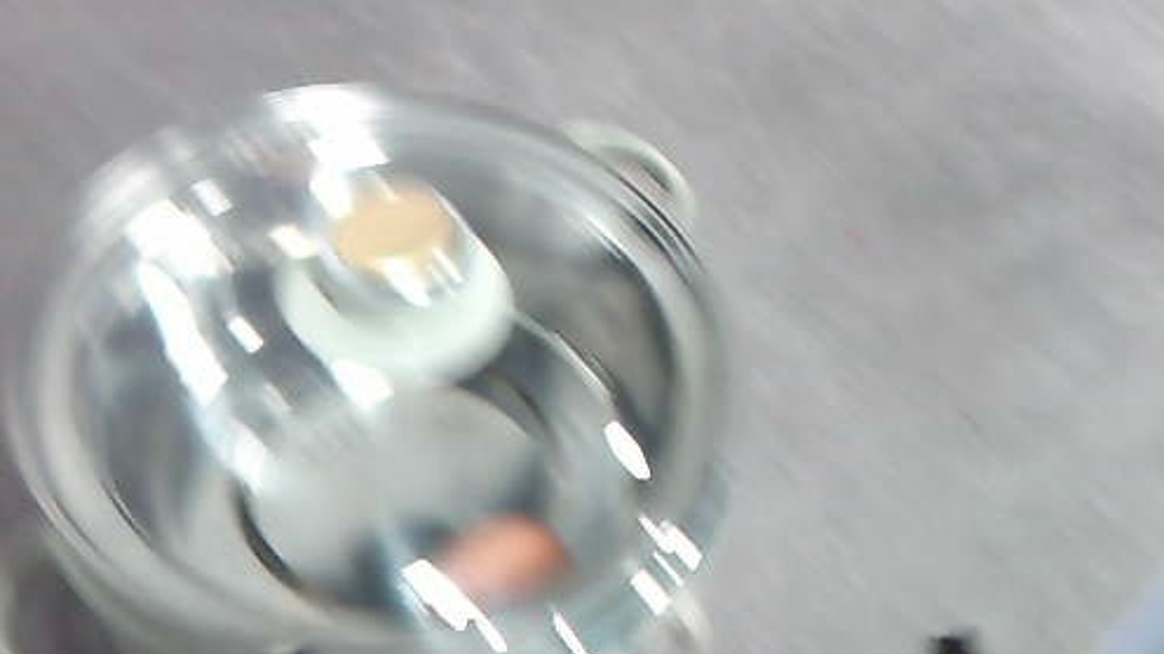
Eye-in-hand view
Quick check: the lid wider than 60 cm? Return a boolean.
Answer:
False
